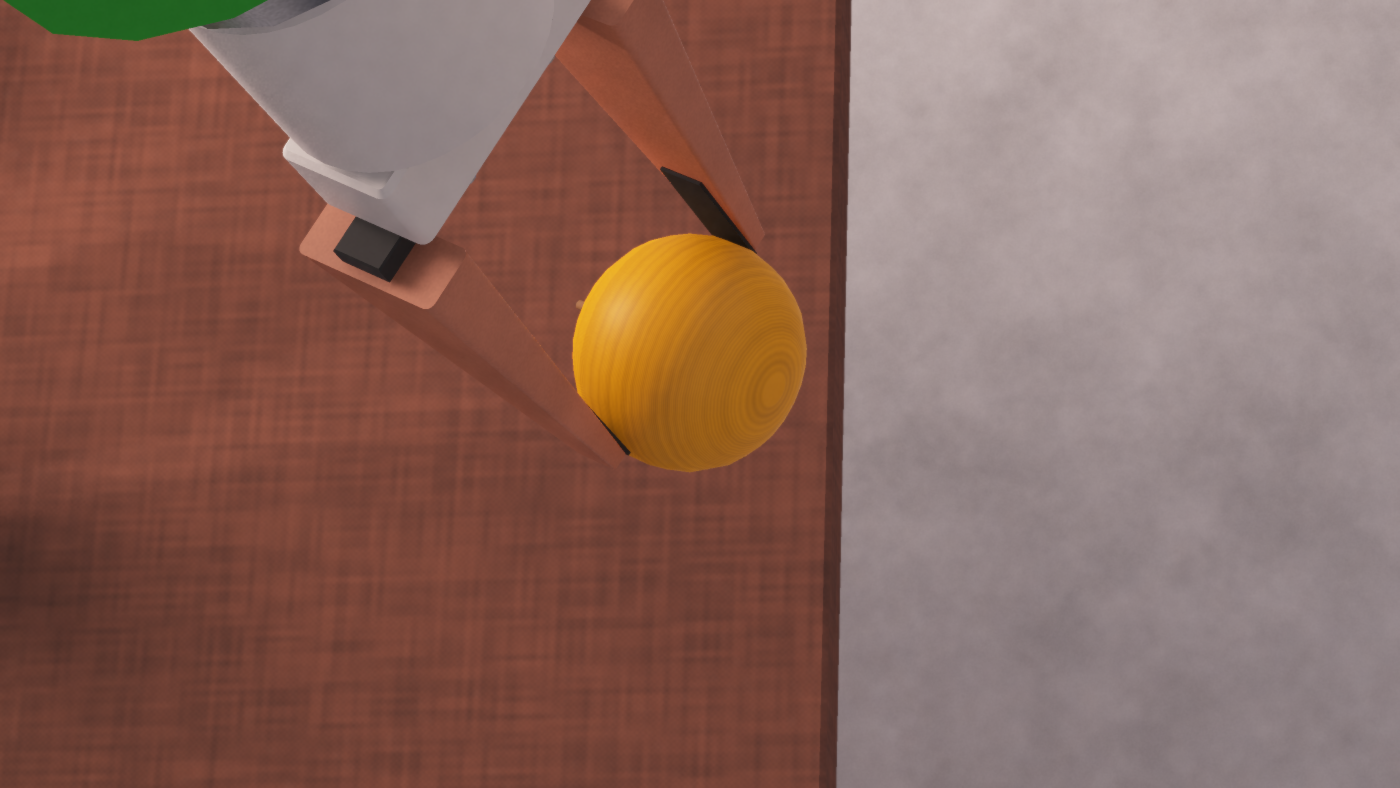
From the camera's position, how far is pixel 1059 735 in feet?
6.85

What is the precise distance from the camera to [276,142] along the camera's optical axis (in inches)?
54.13

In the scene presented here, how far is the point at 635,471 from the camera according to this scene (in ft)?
4.28

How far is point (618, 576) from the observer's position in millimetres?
1291

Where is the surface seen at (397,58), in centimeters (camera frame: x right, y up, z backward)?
(-6.4, 7.2, -82.3)

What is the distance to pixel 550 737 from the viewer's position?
1273 mm

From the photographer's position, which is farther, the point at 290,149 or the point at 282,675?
the point at 282,675

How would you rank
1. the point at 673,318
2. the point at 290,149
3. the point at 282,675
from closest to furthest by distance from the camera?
the point at 290,149, the point at 673,318, the point at 282,675

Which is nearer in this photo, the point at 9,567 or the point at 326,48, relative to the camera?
the point at 326,48

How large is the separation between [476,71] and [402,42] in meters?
0.02

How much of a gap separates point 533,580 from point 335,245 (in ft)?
1.35

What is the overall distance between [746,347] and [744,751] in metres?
0.32

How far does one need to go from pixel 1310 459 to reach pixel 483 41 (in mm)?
1350

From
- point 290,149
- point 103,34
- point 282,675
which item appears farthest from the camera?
point 282,675

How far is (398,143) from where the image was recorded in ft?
2.78

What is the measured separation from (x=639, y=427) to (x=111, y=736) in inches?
15.30

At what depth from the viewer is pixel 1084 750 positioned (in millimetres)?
2084

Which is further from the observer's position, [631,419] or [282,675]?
[282,675]

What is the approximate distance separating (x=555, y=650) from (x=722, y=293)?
341 millimetres

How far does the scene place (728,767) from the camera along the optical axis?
1259 millimetres

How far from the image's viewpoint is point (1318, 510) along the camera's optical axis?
83.25 inches

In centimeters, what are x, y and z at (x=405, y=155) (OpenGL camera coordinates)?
(-6.5, 5.3, -85.0)

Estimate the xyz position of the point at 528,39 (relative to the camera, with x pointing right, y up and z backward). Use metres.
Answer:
(-0.038, 0.078, -0.849)
